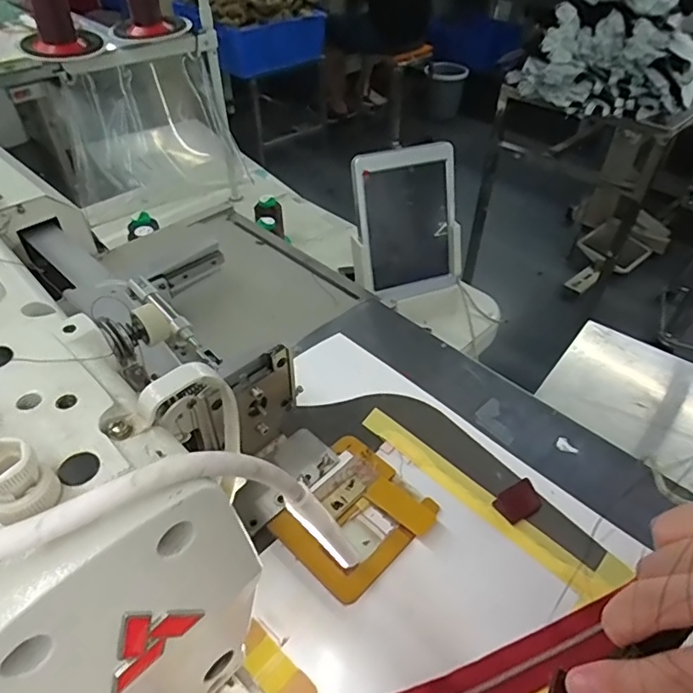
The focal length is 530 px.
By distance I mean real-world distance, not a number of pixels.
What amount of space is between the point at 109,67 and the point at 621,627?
35.61 inches

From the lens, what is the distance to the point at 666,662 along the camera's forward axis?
20.0cm

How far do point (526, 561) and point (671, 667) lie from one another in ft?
0.751

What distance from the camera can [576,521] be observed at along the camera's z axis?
0.449m

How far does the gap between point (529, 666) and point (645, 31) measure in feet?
4.868

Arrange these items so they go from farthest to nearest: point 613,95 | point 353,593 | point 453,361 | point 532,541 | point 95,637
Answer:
1. point 613,95
2. point 453,361
3. point 532,541
4. point 353,593
5. point 95,637

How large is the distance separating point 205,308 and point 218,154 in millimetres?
442

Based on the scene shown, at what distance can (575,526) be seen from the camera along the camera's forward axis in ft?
1.460

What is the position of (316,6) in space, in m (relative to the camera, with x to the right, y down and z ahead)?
(-0.137, -1.548, 2.411)

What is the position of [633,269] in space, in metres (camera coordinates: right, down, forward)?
(1.237, -0.331, 2.279)

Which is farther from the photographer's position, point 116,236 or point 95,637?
point 116,236

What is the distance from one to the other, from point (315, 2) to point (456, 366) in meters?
2.416

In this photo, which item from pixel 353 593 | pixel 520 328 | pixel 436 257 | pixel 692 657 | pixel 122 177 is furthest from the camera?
pixel 520 328

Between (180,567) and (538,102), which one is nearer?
(180,567)

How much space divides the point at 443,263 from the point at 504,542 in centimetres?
45.3

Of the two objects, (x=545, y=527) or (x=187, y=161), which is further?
(x=187, y=161)

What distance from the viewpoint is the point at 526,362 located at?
6.352ft

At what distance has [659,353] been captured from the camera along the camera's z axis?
39.29 inches

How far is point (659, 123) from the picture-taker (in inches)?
59.46

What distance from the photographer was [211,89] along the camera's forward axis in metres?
0.913

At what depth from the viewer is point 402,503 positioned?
44.0 centimetres

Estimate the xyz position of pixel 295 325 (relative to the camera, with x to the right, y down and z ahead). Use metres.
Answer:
(-0.064, -0.026, 0.660)

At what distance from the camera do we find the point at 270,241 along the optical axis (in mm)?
755
